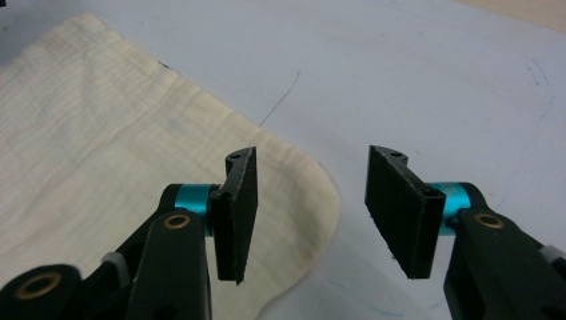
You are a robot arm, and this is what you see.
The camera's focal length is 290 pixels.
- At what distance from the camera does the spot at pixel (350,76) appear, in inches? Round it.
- The spot at pixel (350,76) sits about 7 in away.
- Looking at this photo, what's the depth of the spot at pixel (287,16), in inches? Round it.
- Its depth is about 9 in.
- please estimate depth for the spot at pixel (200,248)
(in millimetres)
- 60 mm.
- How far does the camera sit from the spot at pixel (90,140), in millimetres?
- It's roughly 188 mm from the lens.
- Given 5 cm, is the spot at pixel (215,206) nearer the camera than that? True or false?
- False.
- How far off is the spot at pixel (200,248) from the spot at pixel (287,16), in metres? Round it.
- It comes to 0.20 m.
